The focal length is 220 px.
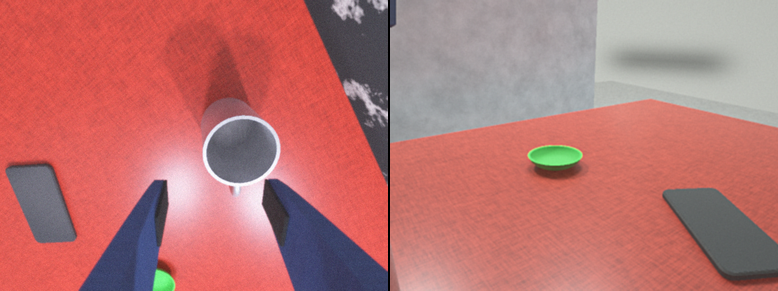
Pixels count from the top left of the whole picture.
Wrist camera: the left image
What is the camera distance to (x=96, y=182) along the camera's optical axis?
0.35m

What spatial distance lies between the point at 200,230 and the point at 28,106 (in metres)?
0.33

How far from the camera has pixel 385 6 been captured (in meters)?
0.26

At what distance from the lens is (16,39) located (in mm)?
271

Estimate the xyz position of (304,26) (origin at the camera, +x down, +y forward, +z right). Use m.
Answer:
(-0.144, 0.262, 0.133)

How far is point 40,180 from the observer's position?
33.7cm

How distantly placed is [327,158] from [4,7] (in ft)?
1.54

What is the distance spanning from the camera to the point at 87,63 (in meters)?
0.28

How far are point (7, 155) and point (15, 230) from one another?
150 mm

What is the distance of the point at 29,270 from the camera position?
422 mm

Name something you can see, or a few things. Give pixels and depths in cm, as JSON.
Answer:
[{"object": "bowl", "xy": [163, 281], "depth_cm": 42.3}, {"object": "phone", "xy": [42, 202], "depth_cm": 35.3}, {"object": "mug", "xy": [237, 144], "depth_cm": 31.5}]

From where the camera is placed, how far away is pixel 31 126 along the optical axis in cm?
31.4

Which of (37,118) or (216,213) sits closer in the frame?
(37,118)

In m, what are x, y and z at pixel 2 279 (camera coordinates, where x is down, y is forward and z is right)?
(0.266, 0.433, -0.381)

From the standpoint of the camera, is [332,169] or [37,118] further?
[332,169]

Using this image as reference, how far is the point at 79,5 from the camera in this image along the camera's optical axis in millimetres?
257

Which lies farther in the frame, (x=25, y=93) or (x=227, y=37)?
(x=25, y=93)

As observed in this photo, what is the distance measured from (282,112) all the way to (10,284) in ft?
1.99
